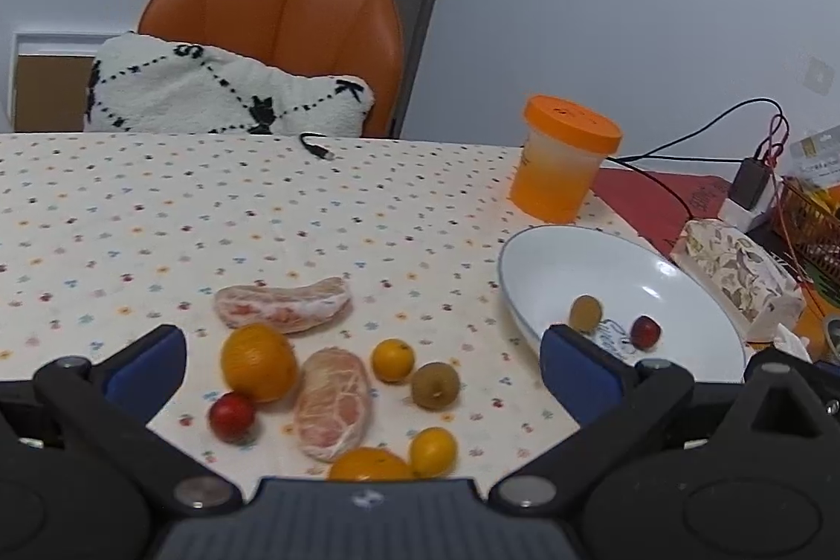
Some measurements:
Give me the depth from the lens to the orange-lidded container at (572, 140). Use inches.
19.1 in

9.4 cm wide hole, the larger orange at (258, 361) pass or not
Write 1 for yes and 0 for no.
1

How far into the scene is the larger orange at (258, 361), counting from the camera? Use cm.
25.4 cm

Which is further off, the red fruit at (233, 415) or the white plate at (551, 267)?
The white plate

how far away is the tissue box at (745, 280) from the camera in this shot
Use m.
0.416 m

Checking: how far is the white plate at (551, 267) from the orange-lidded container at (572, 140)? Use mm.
134 mm

